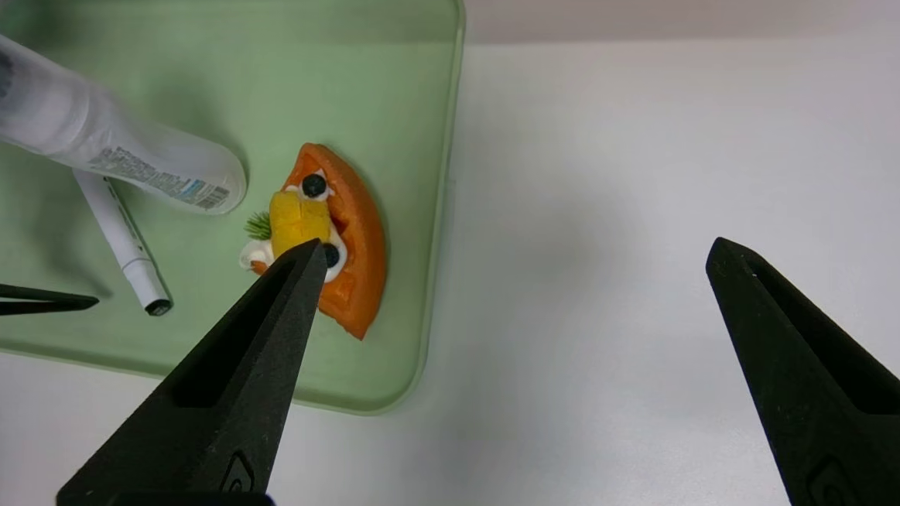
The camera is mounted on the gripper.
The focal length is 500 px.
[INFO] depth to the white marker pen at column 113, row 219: 33 cm
